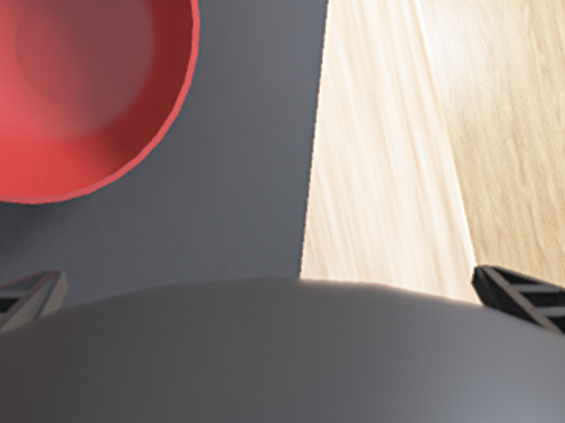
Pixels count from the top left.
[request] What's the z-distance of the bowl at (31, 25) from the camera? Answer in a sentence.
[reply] The depth is 31.8 centimeters.
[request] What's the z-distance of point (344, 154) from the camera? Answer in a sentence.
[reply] The depth is 32.2 centimeters.
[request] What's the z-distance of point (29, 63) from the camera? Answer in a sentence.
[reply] The depth is 32.2 centimeters.
